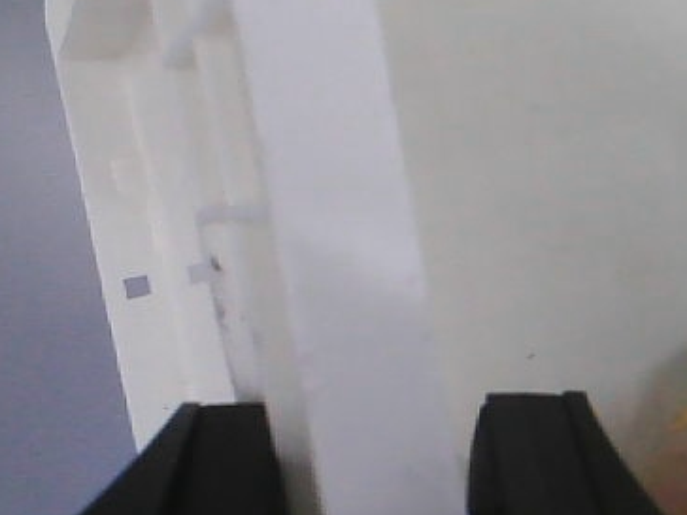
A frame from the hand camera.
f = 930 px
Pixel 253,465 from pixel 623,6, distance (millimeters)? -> Straight line: 311 mm.
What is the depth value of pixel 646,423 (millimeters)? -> Estimated at 361 mm.
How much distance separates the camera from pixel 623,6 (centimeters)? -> Roughly 35.7 cm.
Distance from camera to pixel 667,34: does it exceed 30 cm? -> yes
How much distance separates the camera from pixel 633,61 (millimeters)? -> That's 360 mm.
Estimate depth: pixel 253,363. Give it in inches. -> Depth: 4.1 in.
